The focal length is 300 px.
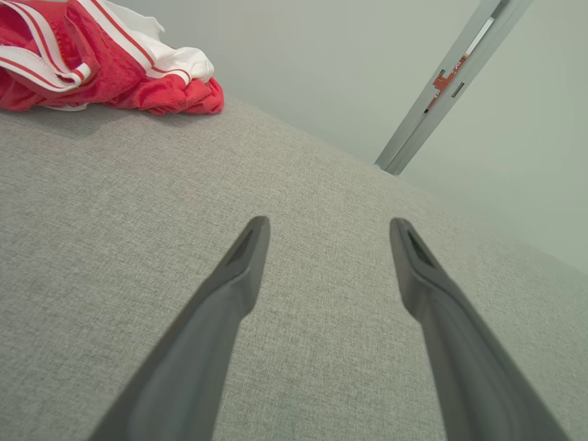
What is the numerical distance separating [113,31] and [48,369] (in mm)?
257

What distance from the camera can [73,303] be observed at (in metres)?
0.171

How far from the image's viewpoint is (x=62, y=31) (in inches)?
9.80

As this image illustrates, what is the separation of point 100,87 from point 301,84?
497 mm

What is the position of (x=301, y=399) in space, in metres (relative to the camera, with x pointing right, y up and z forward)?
(0.005, -0.106, 0.178)

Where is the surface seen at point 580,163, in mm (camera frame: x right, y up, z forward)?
(692, 137, 645)

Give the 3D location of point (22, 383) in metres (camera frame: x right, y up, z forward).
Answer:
(-0.126, -0.076, 0.143)

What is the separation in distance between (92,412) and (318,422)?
0.116 metres

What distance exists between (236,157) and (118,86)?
11.7cm

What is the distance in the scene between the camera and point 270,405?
0.562 feet

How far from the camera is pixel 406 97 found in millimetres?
641

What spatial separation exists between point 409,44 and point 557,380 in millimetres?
606

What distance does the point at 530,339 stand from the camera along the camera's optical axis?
28.3 centimetres

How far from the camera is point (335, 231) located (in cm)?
28.4

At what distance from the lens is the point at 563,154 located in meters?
0.642

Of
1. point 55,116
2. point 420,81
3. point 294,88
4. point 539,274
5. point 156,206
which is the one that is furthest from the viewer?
point 294,88

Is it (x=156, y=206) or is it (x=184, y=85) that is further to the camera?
(x=184, y=85)

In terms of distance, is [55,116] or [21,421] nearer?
[21,421]

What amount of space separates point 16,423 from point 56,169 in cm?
16.3

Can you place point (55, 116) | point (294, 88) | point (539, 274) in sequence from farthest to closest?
point (294, 88)
point (539, 274)
point (55, 116)

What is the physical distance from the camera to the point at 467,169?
2.343ft

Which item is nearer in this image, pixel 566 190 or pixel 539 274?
pixel 539 274

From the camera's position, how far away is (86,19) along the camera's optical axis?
23.5 centimetres
